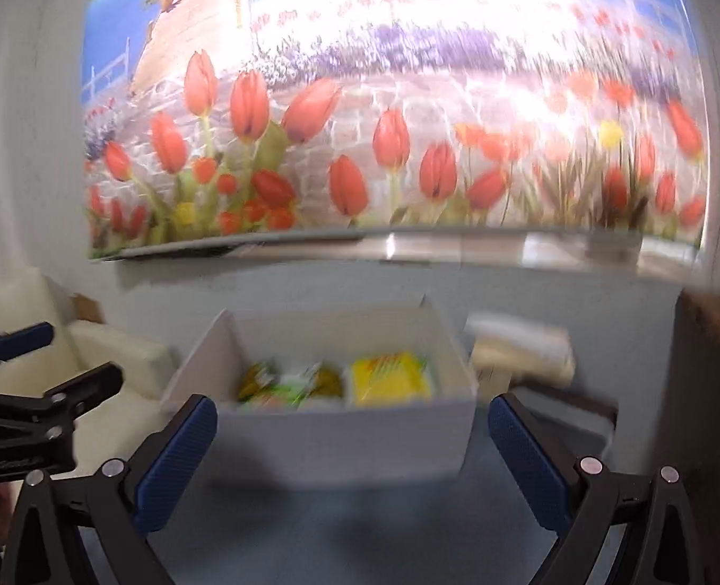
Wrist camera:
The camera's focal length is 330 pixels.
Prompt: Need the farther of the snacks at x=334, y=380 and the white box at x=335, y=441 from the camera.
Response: snacks

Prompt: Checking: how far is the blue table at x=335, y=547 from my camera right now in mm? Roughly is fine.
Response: 229

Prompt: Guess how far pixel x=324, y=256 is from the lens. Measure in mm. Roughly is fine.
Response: 582

